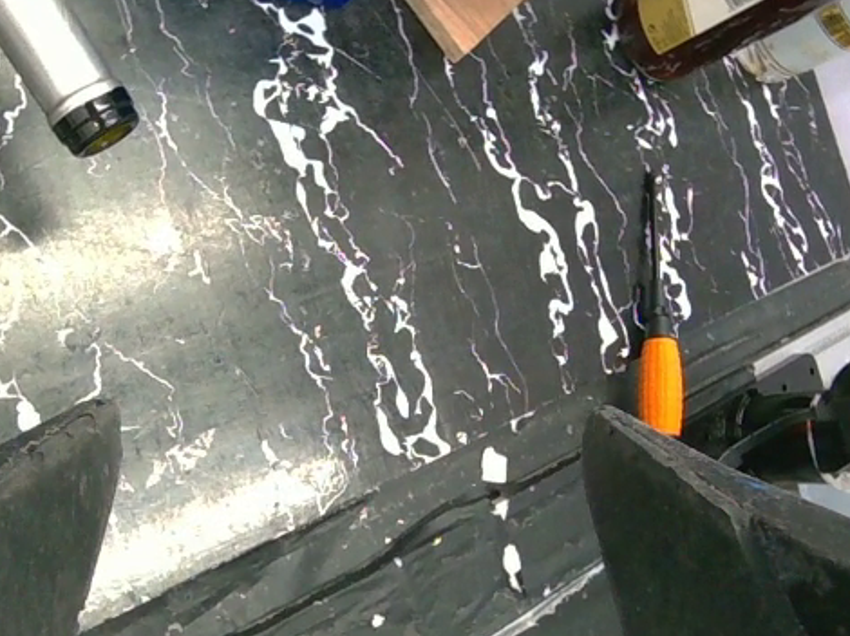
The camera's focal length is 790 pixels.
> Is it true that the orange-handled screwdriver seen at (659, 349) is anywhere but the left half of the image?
Yes.
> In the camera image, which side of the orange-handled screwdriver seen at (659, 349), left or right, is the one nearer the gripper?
Left.
